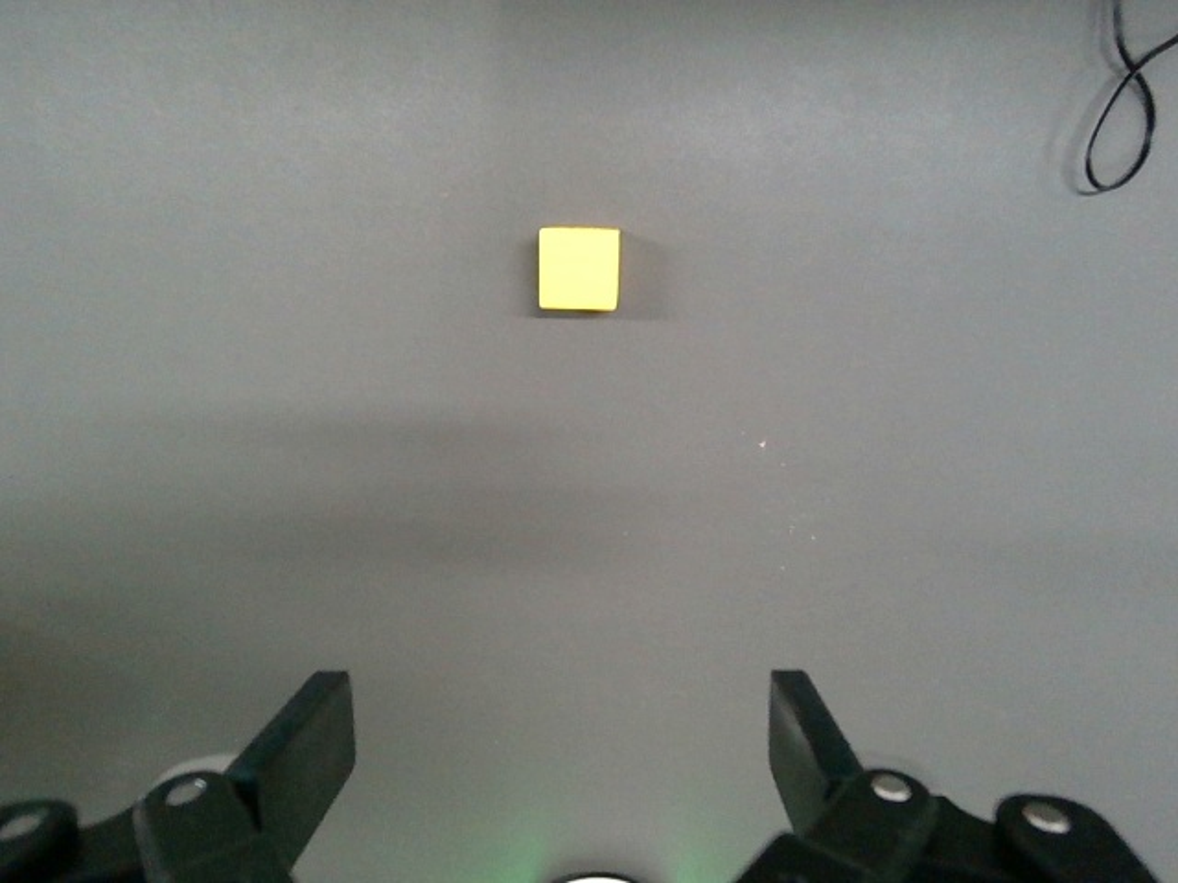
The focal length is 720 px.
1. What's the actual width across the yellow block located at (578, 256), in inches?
Around 2.0 in, I'd say.
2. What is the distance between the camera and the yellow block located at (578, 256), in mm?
Looks like 456 mm.
